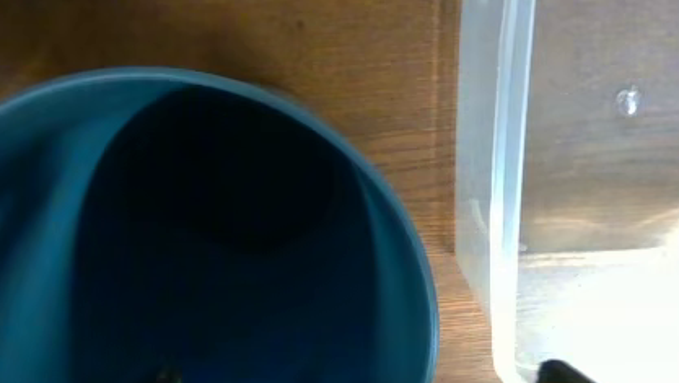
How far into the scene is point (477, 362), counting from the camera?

28.4 centimeters

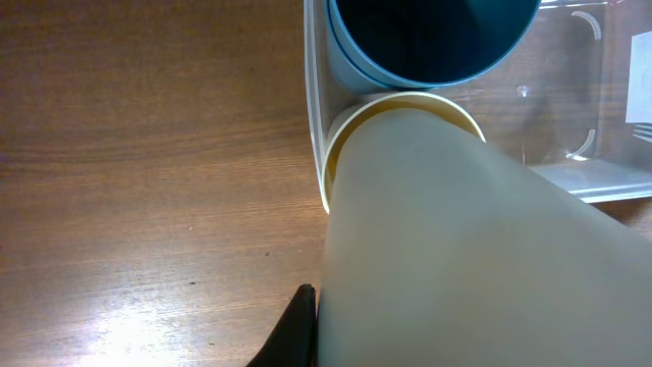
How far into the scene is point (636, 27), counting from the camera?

33.1 centimeters

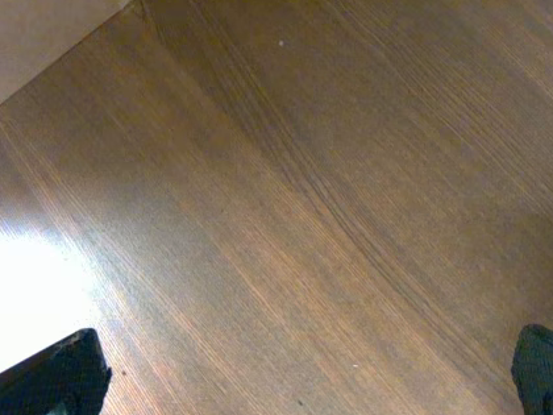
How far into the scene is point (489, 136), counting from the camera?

44.2 centimeters

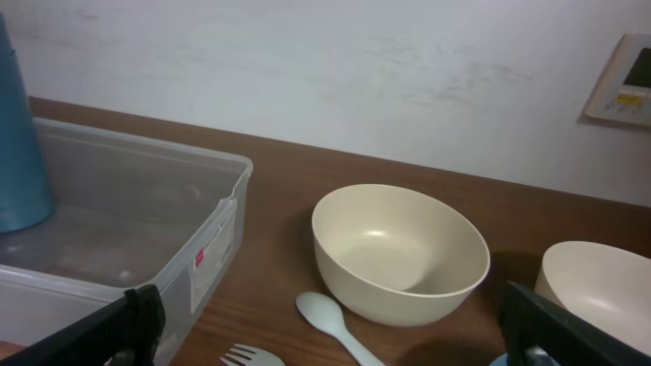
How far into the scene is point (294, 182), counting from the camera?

51.1 centimeters

